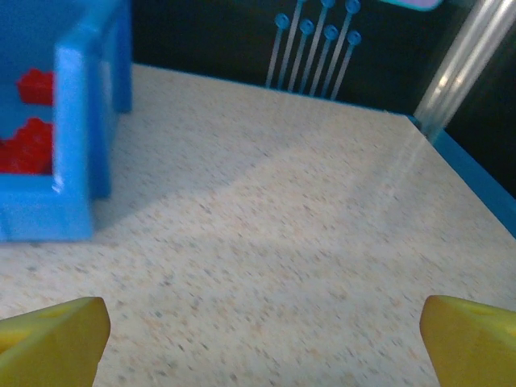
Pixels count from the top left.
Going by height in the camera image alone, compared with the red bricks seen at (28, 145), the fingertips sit lower.
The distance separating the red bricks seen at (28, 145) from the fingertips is 21 cm.
